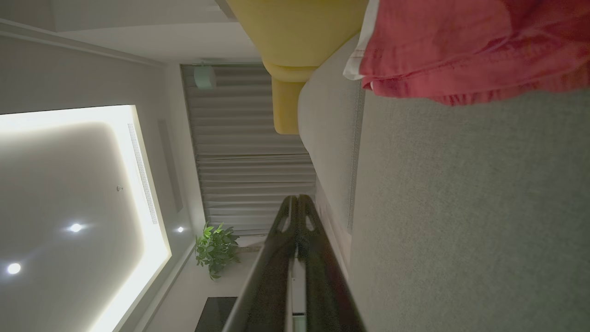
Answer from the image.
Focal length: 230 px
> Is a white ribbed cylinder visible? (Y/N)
N.
